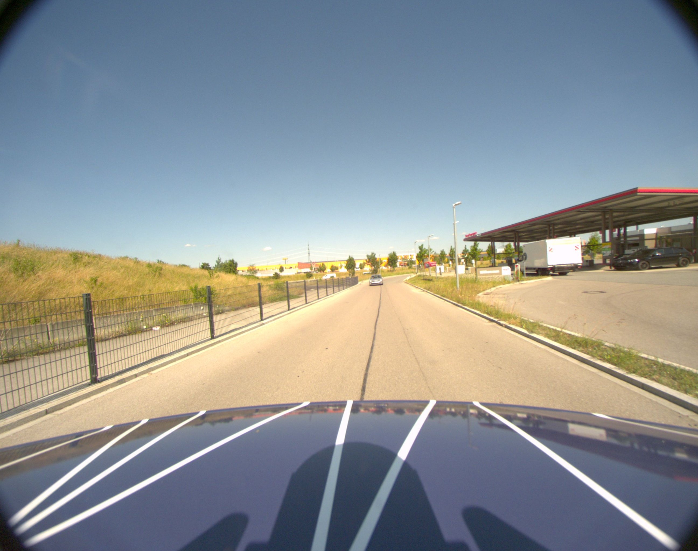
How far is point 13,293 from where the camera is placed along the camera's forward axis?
1038cm

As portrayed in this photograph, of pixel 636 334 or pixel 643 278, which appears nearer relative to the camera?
pixel 636 334

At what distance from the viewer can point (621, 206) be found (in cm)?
2256

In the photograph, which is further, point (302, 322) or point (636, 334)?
point (302, 322)

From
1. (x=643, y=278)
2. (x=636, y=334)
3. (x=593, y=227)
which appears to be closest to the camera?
(x=636, y=334)

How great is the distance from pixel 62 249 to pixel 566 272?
4234cm

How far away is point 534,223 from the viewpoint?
29202 millimetres

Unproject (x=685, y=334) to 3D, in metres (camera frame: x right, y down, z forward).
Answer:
(7.32, 1.22, 5.35)

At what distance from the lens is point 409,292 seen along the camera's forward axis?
65.5 ft

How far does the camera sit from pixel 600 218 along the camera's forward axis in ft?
91.1

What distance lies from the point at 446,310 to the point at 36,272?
19.2 m

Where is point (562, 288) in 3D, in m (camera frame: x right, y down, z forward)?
(12.16, 0.60, 14.04)

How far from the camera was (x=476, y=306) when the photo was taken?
363 inches

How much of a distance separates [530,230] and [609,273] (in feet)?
57.8

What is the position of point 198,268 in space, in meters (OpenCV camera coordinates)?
(-16.46, -1.02, 26.55)

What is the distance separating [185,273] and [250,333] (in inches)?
850

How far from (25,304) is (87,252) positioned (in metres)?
16.5

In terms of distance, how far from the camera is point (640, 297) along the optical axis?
1000 centimetres

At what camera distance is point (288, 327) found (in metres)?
8.26

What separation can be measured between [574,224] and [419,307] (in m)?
31.1

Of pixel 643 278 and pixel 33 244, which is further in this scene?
pixel 33 244

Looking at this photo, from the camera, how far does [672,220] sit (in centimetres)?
2593

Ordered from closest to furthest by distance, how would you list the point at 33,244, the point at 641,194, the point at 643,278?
1. the point at 643,278
2. the point at 641,194
3. the point at 33,244
